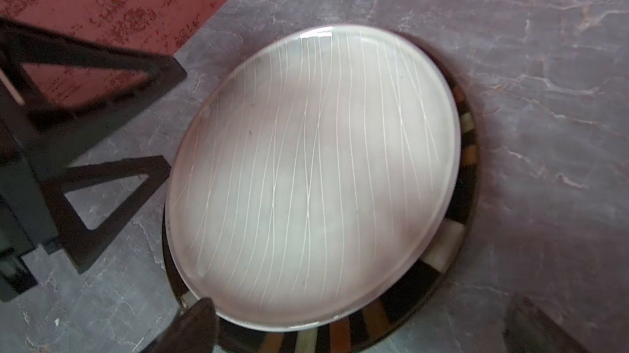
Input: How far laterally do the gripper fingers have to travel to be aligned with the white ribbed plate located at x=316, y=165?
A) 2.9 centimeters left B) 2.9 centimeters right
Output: A)
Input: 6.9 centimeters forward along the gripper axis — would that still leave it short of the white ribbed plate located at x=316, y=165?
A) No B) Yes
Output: B)
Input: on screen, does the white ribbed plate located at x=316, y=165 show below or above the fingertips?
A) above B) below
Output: A)
